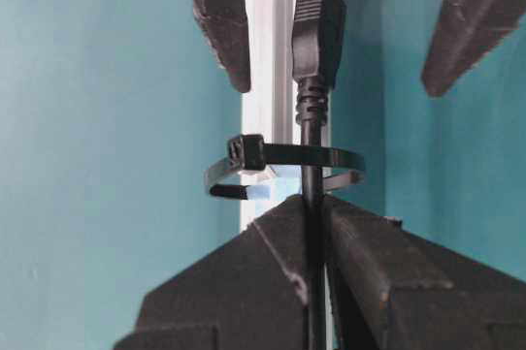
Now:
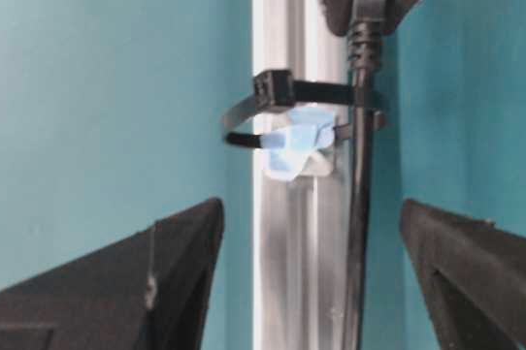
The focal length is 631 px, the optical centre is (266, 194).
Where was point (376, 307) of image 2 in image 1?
out of view
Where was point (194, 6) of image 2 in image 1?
[187, 59]
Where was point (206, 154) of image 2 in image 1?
[196, 201]
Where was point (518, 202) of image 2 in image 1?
[497, 248]
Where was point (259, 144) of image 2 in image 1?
[245, 196]
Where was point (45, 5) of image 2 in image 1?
[45, 58]
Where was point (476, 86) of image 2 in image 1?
[456, 137]
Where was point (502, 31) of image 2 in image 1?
[479, 84]
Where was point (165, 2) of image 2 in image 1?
[160, 56]
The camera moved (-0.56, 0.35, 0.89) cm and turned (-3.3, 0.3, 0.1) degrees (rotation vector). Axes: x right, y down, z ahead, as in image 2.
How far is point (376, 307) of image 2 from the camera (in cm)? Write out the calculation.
In image 1: out of view, so can't triangulate
Depth by eye ~ 21.6 cm
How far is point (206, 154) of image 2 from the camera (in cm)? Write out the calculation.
In image 1: (196, 201)
Lens distortion: small
Without the rotation = (196, 201) rotated by (3.3, -0.3, -0.1) degrees = (193, 165)
Shift in x = 193 - 206 = -13 px
Pixels from centre = 193 - 266 = -73 px
Depth = (focal length * move right - pixels from centre * move ahead) / shift = (631 * (-0.56) - (-73) * 0.89) / (-13) = (-353.36 - (-64.97)) / (-13) = -288.39 / (-13) = 22.2 cm
